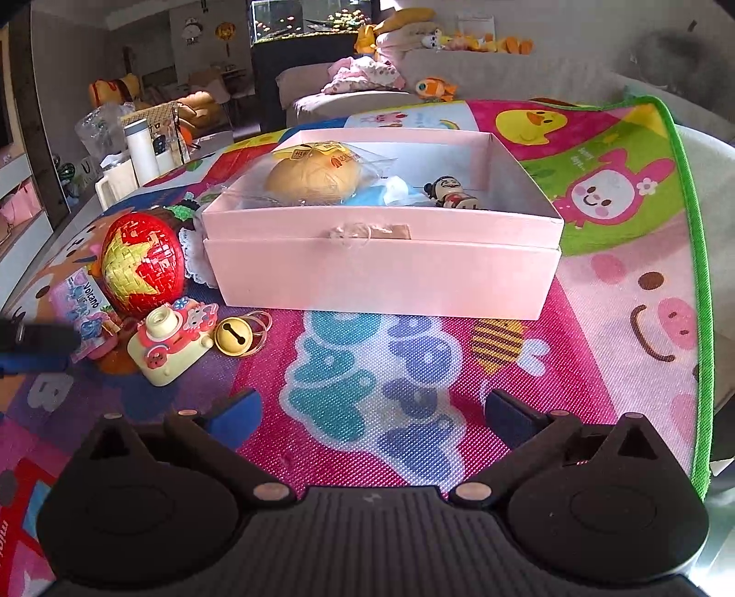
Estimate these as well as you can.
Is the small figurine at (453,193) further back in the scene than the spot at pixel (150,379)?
Yes.
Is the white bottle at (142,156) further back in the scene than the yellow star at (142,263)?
Yes.
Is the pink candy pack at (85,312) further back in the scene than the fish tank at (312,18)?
No.
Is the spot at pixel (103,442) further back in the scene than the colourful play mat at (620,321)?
No.
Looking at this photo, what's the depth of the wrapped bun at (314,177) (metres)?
Around 0.185 metres.
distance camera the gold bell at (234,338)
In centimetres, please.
Around 17.4 centimetres.
